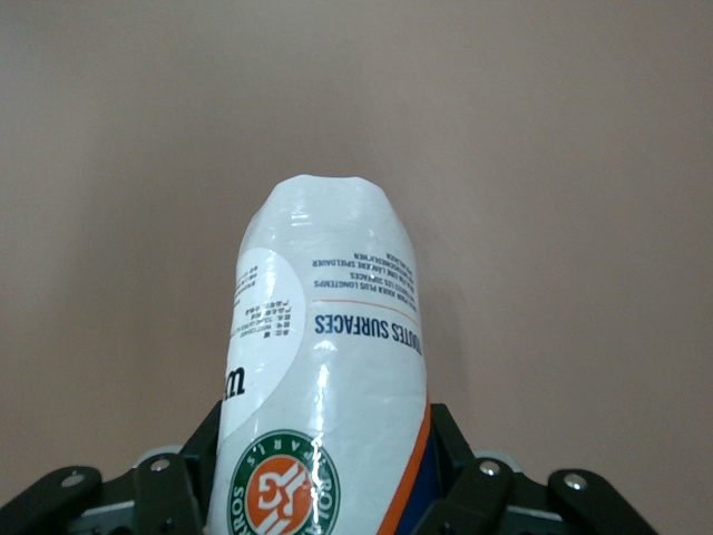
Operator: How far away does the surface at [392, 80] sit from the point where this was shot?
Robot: ~29.0 cm
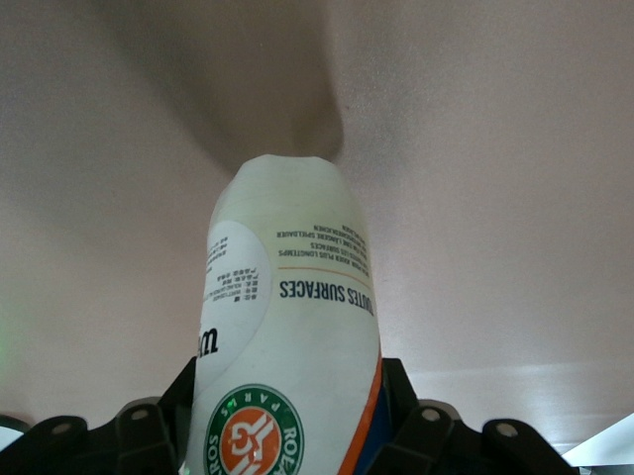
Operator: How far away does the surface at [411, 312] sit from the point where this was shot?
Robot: ~35.3 cm
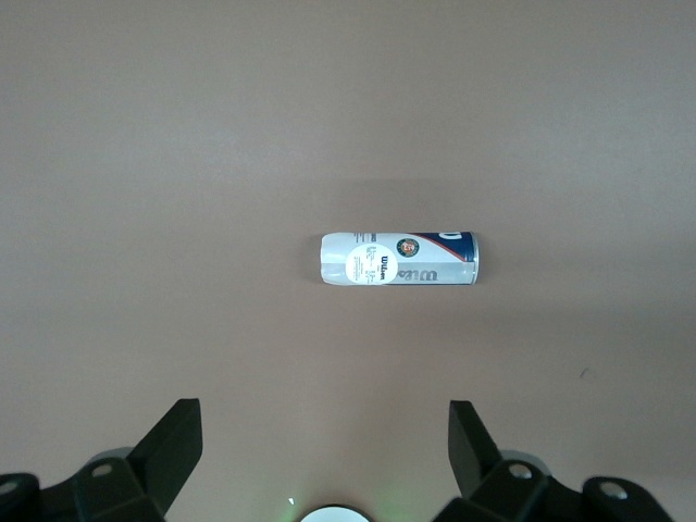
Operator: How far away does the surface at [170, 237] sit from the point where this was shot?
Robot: ~64.3 cm
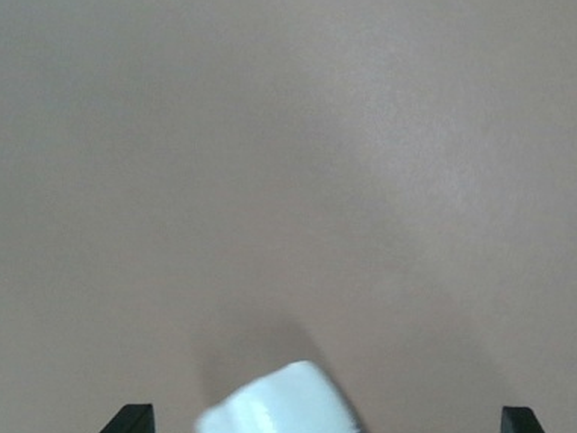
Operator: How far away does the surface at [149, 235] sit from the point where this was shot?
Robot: ~38.6 cm
